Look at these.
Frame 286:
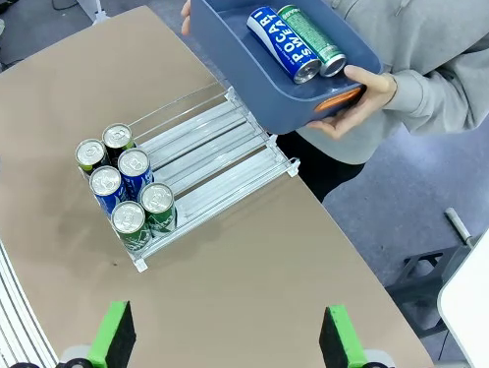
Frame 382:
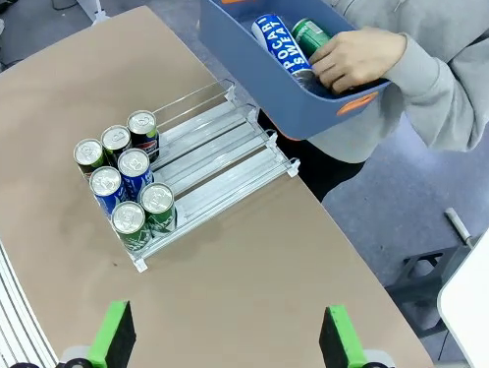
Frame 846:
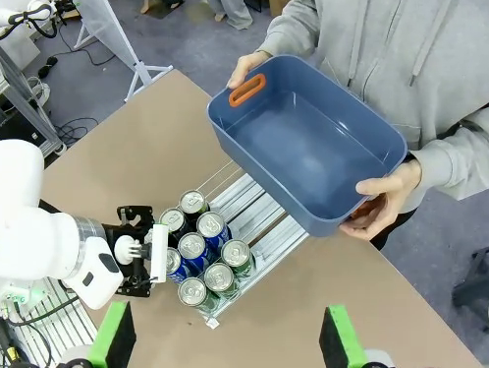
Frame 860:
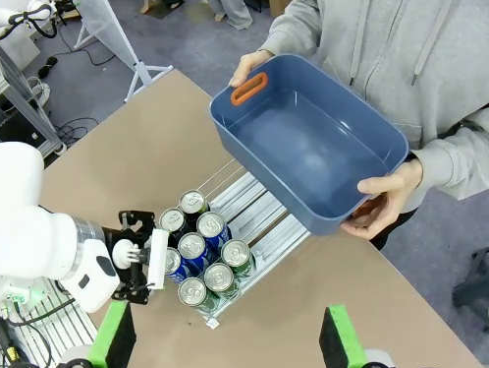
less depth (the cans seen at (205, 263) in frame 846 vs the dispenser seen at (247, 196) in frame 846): the cans
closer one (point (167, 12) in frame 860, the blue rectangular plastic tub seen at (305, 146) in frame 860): the blue rectangular plastic tub seen at (305, 146) in frame 860
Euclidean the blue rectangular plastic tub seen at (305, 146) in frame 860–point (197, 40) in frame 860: 205 cm
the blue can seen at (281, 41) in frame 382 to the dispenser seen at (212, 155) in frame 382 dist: 29 cm
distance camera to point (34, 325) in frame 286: 64 cm
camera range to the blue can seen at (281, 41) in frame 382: 53 cm
